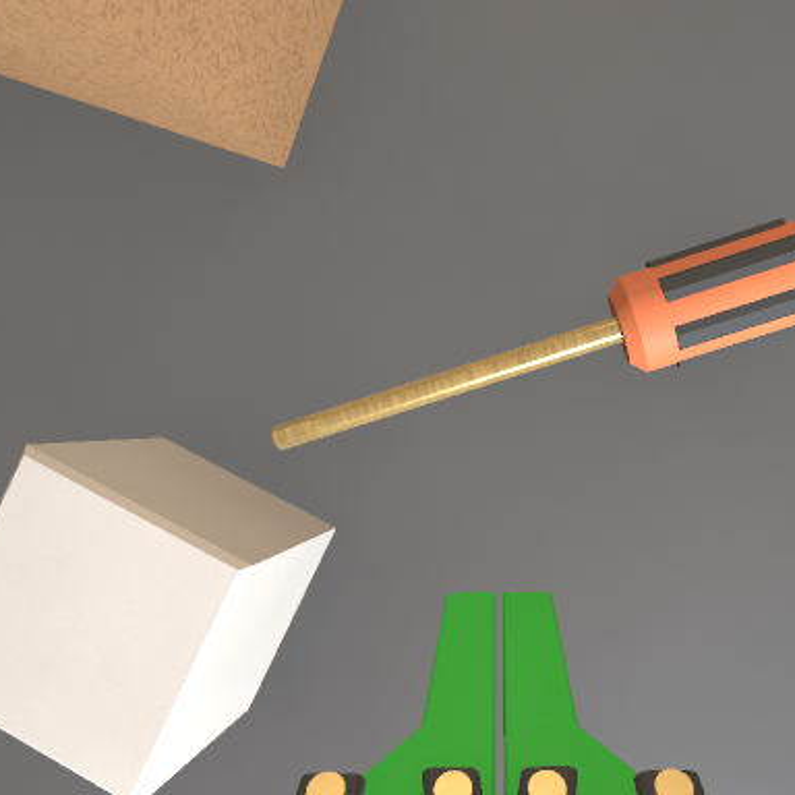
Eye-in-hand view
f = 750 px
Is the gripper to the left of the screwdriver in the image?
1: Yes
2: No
1
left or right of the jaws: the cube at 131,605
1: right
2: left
2
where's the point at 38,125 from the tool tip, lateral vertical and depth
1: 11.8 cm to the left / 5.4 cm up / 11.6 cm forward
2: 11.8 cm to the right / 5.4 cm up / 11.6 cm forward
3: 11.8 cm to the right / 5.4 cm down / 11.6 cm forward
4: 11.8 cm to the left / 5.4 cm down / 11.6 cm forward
1
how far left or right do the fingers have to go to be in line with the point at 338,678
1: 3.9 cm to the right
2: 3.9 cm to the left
2
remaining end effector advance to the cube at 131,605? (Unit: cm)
1.1 cm.
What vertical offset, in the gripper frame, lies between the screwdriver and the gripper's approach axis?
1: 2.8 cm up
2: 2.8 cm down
1
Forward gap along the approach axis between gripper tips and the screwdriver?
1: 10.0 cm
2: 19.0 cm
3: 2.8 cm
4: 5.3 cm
4
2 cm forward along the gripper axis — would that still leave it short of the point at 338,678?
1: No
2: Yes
2
